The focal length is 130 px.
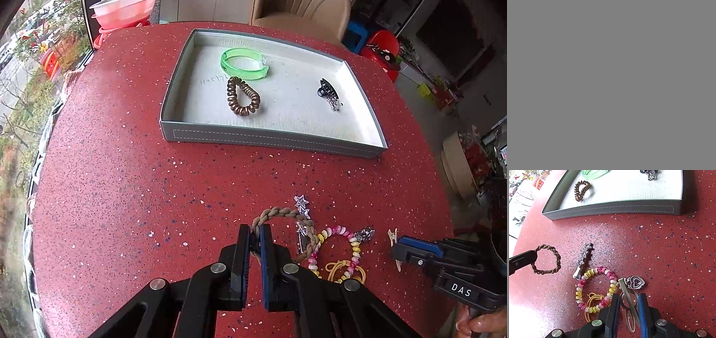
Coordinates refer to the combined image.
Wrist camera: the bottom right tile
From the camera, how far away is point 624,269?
183 millimetres

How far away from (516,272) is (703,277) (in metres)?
0.443

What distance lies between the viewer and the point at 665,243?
171 mm

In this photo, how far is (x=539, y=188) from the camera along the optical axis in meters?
0.930

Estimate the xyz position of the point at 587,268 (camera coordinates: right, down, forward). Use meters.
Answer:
(-0.041, 0.023, 0.210)

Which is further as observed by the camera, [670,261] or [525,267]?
[525,267]

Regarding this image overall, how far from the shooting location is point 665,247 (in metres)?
0.170

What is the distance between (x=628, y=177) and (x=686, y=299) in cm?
24.7

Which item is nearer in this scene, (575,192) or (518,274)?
(575,192)

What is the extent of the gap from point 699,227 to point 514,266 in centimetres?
27.0

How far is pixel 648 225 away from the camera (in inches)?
7.52

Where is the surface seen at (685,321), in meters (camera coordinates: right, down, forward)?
(0.088, 0.082, 0.127)

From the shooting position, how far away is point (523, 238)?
35.0 centimetres

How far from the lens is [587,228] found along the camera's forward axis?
23.8cm

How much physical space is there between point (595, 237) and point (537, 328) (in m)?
0.230

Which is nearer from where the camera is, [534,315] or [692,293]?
[692,293]

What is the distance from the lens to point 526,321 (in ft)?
0.796
